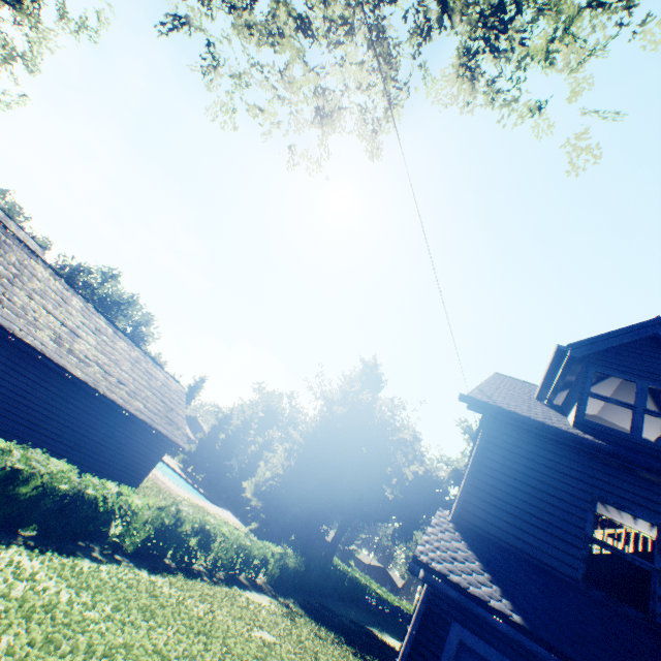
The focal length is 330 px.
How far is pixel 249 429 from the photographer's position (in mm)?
54906

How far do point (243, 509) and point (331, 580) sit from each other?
23.2m

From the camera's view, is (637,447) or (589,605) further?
(637,447)

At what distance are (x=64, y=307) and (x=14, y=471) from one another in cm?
614

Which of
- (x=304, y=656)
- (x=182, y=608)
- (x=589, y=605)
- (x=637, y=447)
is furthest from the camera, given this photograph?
(x=304, y=656)

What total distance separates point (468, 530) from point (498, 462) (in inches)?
59.4

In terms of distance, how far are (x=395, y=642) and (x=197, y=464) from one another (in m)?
37.4

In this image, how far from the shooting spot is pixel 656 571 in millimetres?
5297

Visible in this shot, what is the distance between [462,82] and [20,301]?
44.0ft

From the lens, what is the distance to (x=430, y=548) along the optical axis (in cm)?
537

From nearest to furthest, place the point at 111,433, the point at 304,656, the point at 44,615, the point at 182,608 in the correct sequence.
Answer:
the point at 44,615 → the point at 182,608 → the point at 304,656 → the point at 111,433

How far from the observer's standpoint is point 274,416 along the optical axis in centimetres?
7581

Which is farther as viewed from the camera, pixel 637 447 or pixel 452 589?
pixel 637 447

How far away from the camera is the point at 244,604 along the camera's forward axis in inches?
495

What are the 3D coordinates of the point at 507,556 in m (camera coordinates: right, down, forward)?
(3.05, 3.88, 5.69)

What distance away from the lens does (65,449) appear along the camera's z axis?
37.7ft

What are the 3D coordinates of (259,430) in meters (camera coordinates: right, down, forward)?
(-15.52, 21.86, 72.50)

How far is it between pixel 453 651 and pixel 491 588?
1.41m

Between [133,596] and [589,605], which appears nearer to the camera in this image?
[589,605]

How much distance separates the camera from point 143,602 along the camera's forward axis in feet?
25.9

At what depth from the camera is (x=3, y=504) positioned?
7.53m

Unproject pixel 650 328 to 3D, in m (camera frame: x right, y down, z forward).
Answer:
(7.27, -0.04, 7.52)

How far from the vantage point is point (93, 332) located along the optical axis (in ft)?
41.4
